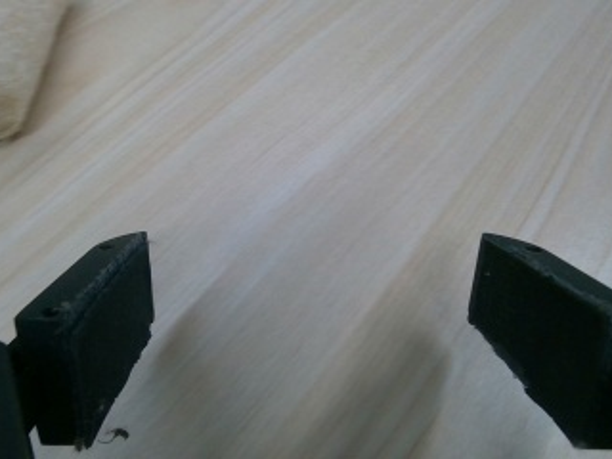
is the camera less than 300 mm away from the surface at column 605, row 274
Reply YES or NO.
YES.

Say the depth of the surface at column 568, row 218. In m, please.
0.138 m.

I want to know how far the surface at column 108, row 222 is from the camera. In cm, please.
12.5 cm.

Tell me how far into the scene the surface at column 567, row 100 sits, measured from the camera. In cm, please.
16.3 cm.

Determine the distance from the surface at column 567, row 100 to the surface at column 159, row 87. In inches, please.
6.0 in.

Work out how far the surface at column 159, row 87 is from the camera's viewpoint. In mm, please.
153 mm.

